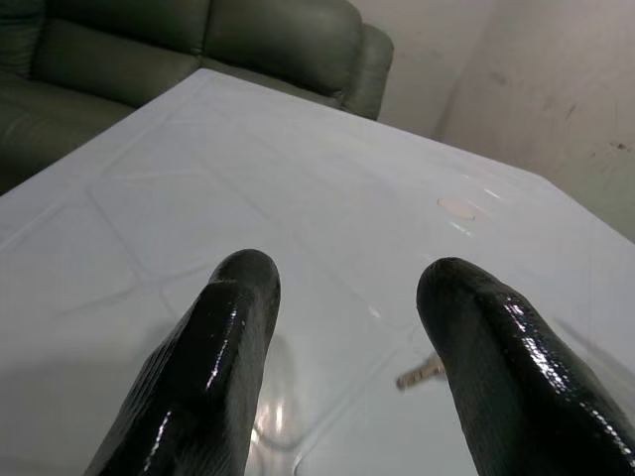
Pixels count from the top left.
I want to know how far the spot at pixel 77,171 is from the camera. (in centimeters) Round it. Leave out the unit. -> 30
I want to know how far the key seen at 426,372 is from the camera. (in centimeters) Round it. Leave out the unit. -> 23
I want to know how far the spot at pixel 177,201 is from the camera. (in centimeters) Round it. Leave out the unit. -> 31
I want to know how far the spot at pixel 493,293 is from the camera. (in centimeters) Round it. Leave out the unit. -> 8
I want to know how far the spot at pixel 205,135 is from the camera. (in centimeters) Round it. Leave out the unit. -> 45
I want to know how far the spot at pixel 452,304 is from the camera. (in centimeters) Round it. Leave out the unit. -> 9
